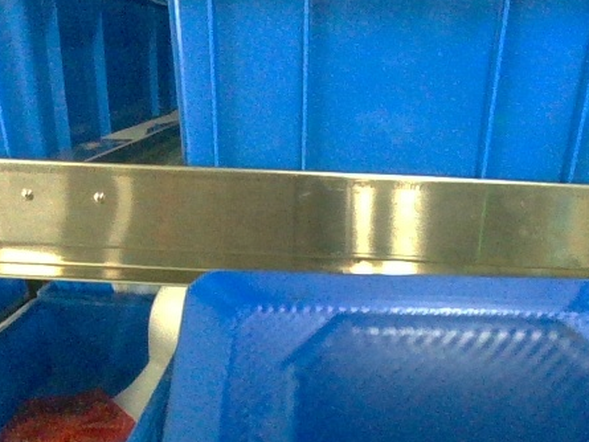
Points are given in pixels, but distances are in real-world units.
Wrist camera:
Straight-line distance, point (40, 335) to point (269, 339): 110.0 centimetres.
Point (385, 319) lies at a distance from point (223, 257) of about 34.0 centimetres.
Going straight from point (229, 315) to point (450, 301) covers 3.4 centimetres.
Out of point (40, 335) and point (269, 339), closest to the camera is point (269, 339).
